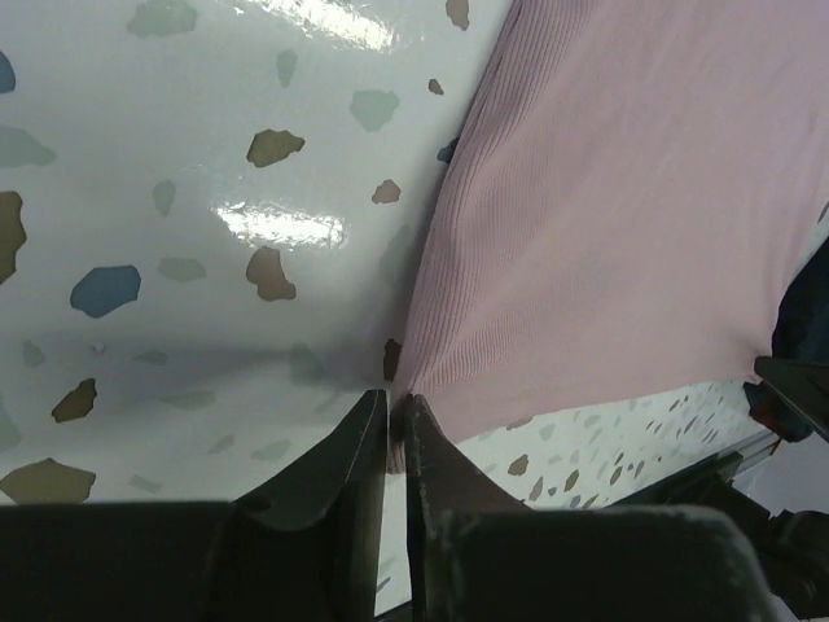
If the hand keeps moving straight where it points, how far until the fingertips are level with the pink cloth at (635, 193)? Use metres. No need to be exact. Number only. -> 0.11
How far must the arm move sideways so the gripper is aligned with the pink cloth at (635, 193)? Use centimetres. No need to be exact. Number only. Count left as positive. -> -11
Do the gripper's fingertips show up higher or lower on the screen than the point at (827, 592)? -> higher
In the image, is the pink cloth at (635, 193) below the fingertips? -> no
